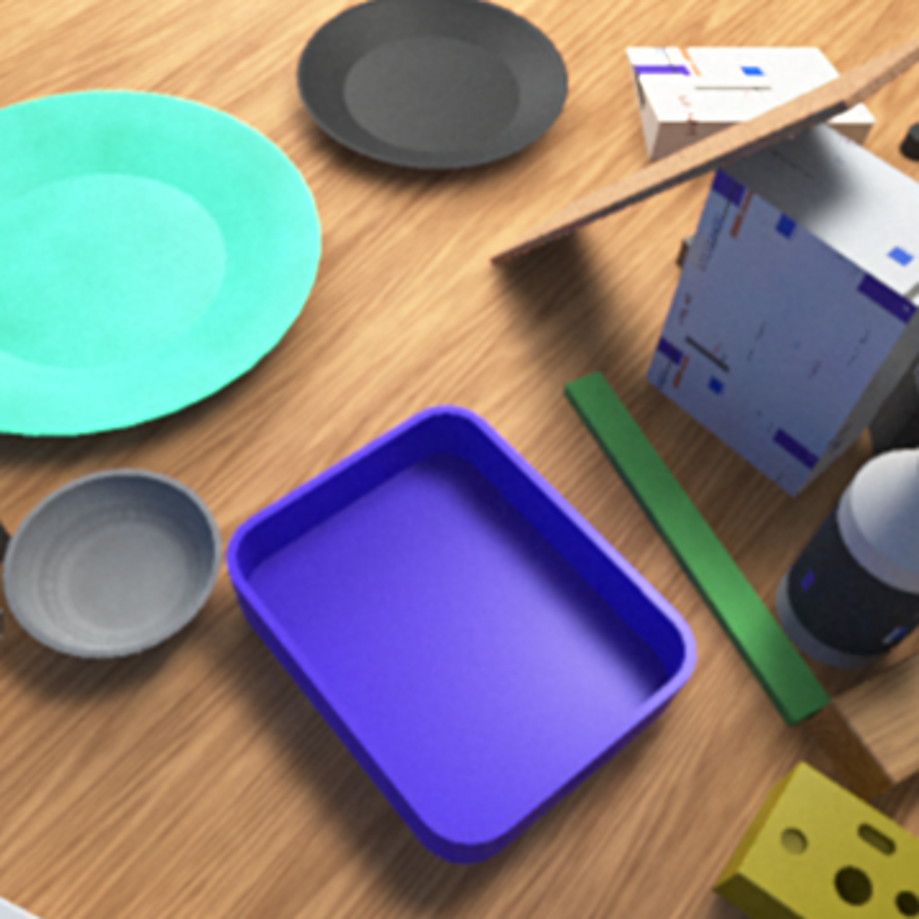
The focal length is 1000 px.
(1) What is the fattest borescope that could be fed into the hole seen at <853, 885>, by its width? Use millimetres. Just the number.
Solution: 15
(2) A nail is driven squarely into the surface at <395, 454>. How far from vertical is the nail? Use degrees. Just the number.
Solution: 89
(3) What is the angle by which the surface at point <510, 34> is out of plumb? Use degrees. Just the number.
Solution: 65
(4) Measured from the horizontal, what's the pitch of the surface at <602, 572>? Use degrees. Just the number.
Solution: 89
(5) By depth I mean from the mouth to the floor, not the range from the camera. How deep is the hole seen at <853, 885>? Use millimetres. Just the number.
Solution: 22
